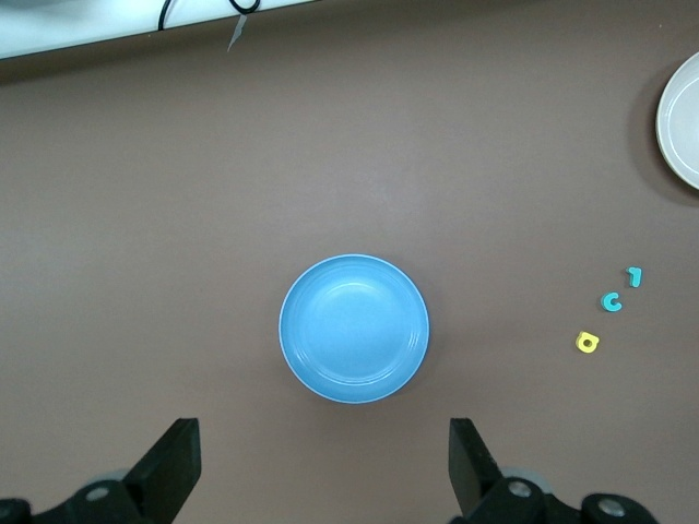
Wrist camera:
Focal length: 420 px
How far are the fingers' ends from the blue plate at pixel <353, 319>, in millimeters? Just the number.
408
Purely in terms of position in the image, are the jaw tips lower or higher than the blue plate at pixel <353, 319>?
lower
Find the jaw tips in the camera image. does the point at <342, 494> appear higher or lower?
lower
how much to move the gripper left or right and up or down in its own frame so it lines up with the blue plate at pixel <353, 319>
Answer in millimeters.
right 10; down 44
